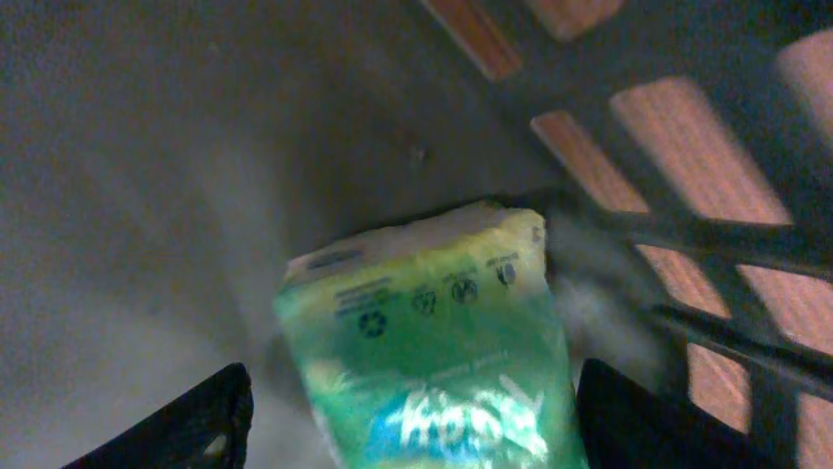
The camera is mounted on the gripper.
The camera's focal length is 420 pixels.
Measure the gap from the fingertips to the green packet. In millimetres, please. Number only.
32
